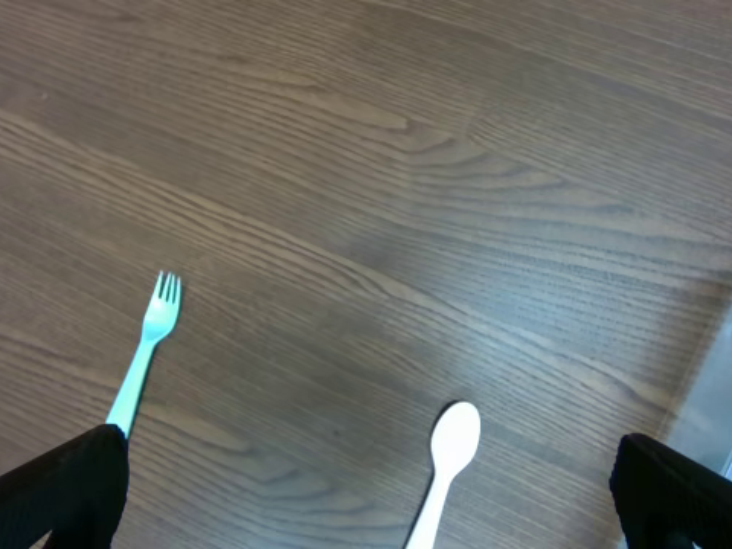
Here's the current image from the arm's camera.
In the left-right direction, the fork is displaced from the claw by 166 mm left.
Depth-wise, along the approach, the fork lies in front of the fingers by 271 mm.
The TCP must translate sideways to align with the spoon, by 60 mm right.
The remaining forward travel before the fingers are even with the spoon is 204 mm.
